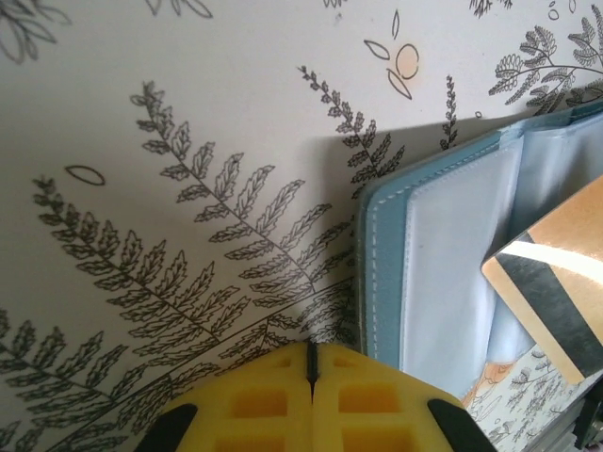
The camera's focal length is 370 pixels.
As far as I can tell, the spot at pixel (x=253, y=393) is 7.0 cm from the camera.
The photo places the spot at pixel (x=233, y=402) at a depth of 6.9 cm.
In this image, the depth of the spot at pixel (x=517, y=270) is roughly 12.1 cm.
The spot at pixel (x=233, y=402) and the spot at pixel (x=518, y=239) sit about 9.8 cm from each other.
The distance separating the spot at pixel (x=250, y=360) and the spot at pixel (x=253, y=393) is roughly 1.5 cm.
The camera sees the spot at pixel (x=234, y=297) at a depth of 7.6 cm.
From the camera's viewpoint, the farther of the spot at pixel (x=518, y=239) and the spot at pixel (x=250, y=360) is the spot at pixel (x=518, y=239).
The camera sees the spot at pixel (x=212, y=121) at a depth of 6.1 cm.
